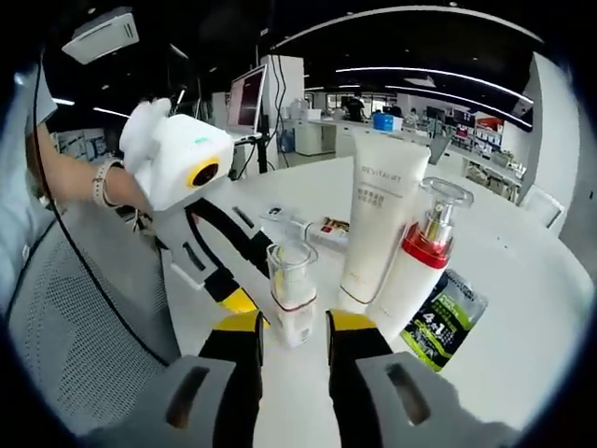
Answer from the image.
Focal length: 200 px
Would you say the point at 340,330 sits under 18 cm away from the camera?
Yes.
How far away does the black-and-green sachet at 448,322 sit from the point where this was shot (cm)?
It's 16.6 cm away.
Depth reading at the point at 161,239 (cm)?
Estimated at 13.2 cm.
